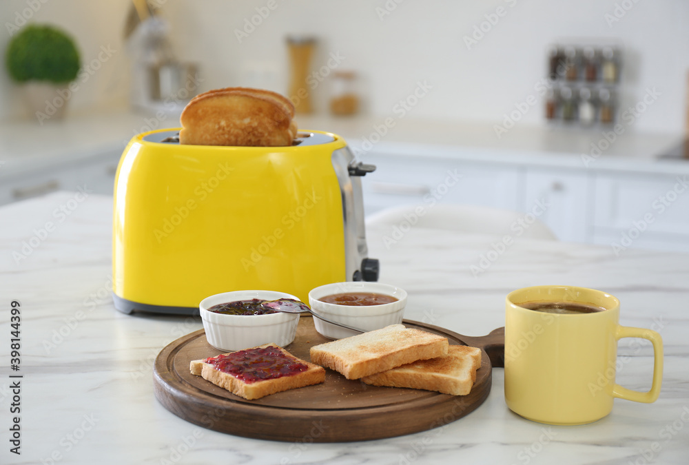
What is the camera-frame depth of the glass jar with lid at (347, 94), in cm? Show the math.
Edge pixels: (344, 70), (344, 116)
Real size across the line of sight ≈ 20.3 cm
Apparent size = 116 - 70 = 46 px
Focal length ≈ 710 px
Distance = focal length · real size / apparent size = 710 · 20.3 / 46 = 313.3 cm
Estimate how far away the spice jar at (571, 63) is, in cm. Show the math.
Edge pixels: (572, 46), (571, 80)
Real size across the line of sight ≈ 12.9 cm
Apparent size = √((572 - 571)² + (80 - 46)²) = 34 px
Distance = focal length · real size / apparent size = 710 · 12.9 / 34 = 269.4 cm
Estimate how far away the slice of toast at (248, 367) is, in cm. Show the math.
Edge pixels: (189, 367), (324, 378)
Real size across the line of sight ≈ 13.1 cm
Apparent size = √((324 - 189)² + (378 - 367)²) = 135 px
Distance = focal length · real size / apparent size = 710 · 13.1 / 135 = 68.9 cm
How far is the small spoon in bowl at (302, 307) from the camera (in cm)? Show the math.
Edge pixels: (260, 304), (366, 331)
Real size across the line of sight ≈ 12.3 cm
Apparent size = √((366 - 260)² + (331 - 304)²) = 109 px
Distance = focal length · real size / apparent size = 710 · 12.3 / 109 = 80.1 cm
